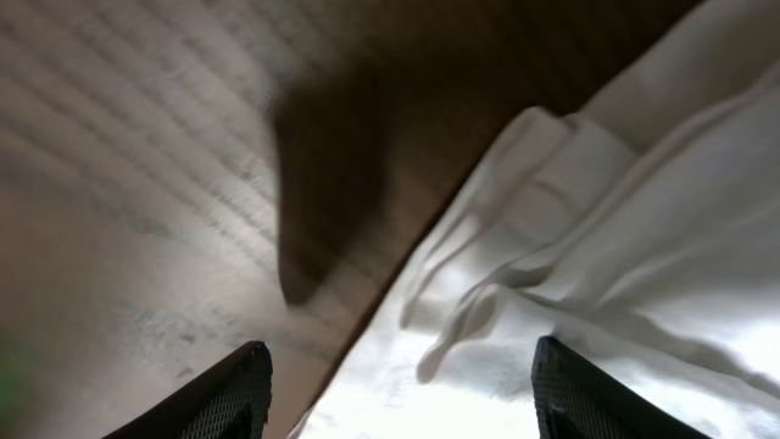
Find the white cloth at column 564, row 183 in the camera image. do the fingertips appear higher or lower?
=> Lower.
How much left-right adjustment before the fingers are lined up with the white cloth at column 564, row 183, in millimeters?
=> 35 mm right.
